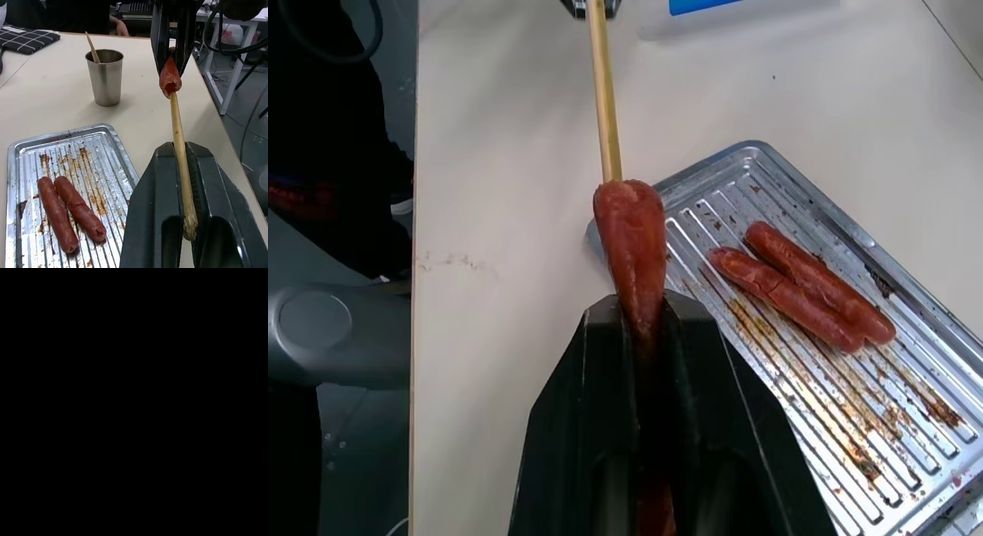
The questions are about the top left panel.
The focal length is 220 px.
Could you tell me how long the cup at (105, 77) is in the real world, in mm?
roughly 100 mm
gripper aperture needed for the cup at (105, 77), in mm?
roughly 52 mm
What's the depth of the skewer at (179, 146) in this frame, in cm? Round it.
roughly 9 cm
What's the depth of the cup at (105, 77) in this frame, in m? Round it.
roughly 0.37 m
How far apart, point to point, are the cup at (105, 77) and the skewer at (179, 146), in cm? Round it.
roughly 31 cm
